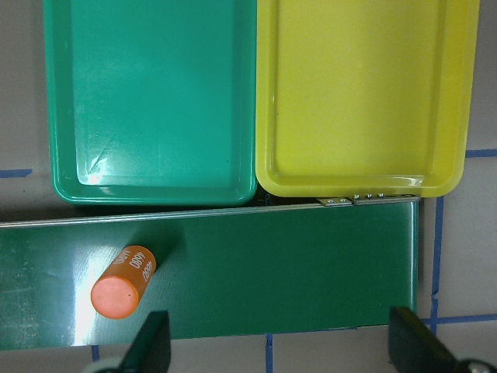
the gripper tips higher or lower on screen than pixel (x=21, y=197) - Lower.
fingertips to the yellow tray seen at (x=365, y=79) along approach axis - 323 millimetres.
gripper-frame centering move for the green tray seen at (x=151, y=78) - Left 137 millimetres, up 160 millimetres.
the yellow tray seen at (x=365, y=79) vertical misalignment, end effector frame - Up 160 millimetres.
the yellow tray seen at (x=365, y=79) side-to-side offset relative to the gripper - Right 135 millimetres.
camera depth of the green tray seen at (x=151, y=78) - 452 millimetres.
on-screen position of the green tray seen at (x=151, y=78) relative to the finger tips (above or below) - Above.
